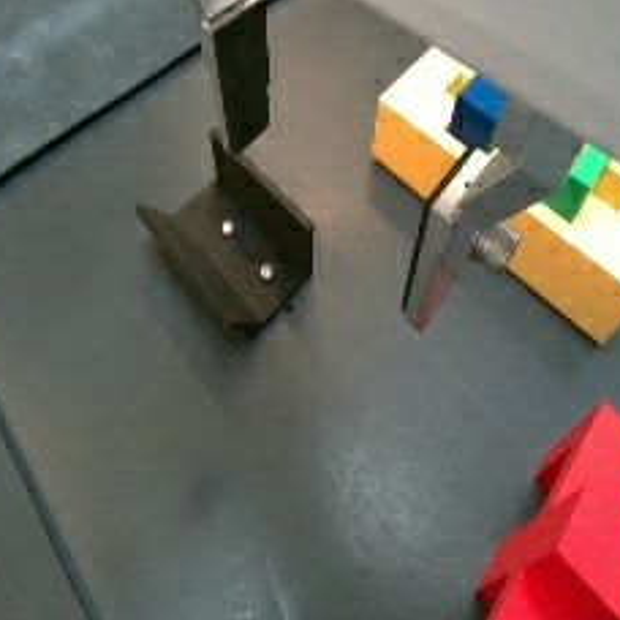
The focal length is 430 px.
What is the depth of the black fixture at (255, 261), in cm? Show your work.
Physical size ~ 11.9 cm
Edges: (194, 198), (290, 298)
Apparent size = sqrt((290 - 194)**2 + (298 - 198)**2) = 139 px
Depth = focal length * physical size / apparent size = 430 * 11.9 / 139 = 36.8 cm
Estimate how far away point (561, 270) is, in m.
0.321
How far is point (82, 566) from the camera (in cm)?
26.6
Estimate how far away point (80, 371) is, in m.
0.323
